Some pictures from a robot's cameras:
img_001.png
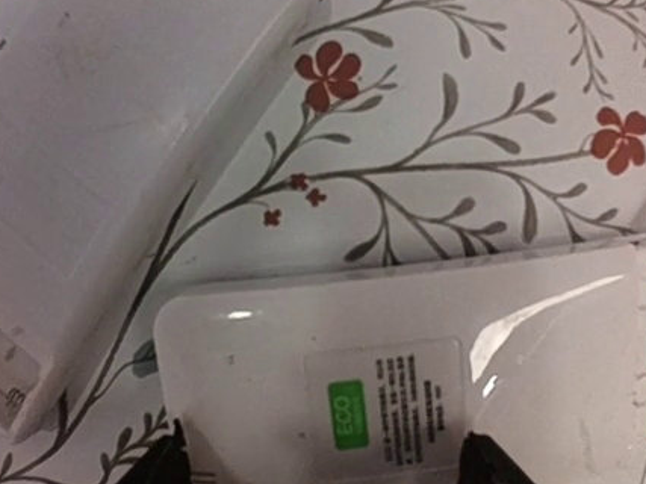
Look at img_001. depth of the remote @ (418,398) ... 98 mm.
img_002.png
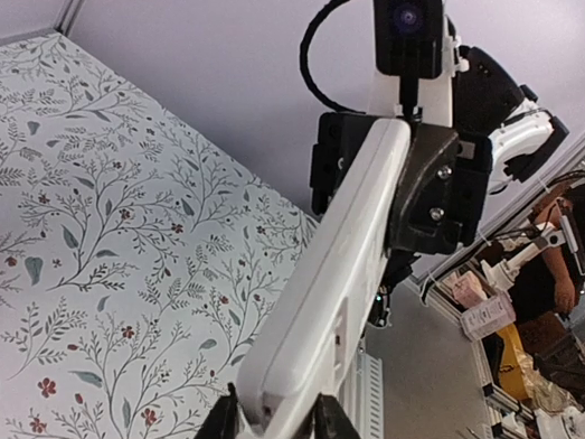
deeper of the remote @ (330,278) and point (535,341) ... Point (535,341).
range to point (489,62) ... 231 mm.
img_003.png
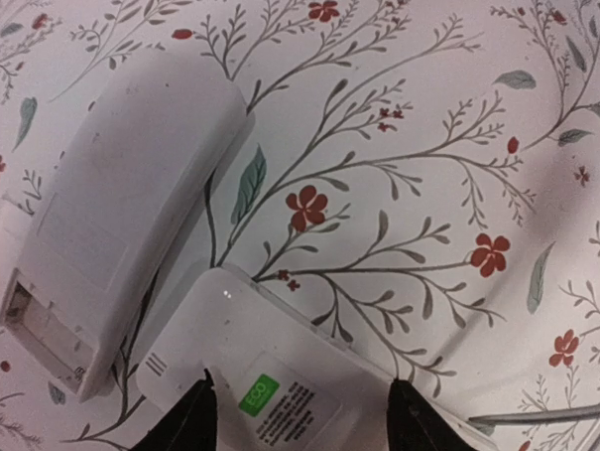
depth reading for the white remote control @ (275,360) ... 96 mm.
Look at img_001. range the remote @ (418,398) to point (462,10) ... 87 mm.
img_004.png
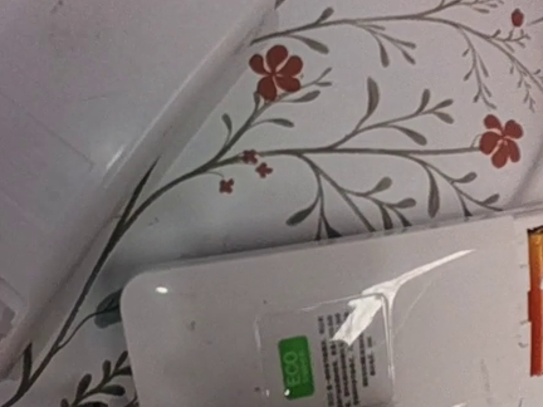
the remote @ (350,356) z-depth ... 94 mm.
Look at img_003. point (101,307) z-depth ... 96 mm.
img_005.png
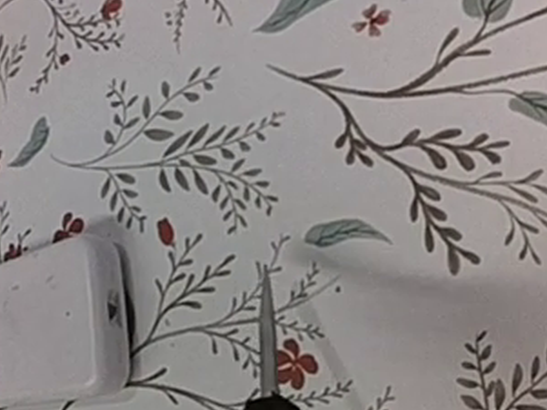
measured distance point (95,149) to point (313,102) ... 90 mm.
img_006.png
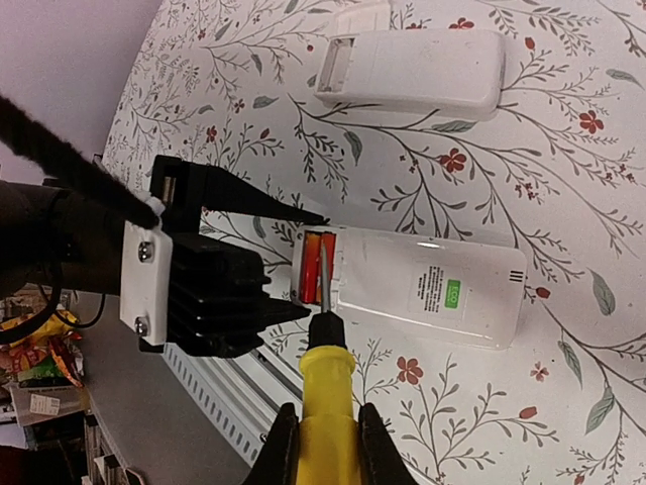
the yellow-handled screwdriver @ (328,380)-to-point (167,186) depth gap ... 58 mm.
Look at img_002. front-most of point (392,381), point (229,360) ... Point (229,360).
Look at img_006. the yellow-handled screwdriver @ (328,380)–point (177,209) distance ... 110 mm.
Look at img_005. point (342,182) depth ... 172 mm.
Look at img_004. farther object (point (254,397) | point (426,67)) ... Point (426,67).
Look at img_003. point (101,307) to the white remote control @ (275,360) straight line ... 59 mm.
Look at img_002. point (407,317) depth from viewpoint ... 748 mm.
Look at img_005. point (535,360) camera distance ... 136 mm.
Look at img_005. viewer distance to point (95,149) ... 225 mm.
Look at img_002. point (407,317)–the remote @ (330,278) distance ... 719 mm.
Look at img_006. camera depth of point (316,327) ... 117 mm.
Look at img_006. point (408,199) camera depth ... 209 mm.
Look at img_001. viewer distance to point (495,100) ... 111 mm.
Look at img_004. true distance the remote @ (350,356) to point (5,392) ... 96 mm.
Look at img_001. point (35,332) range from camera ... 96 mm.
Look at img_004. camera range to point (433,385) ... 97 mm.
